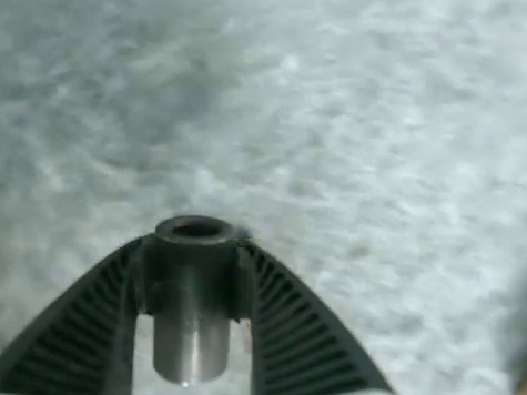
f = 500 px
The estimated width of the bolt is 2.0 centimeters.
The estimated length of the bolt is 4.0 centimeters.
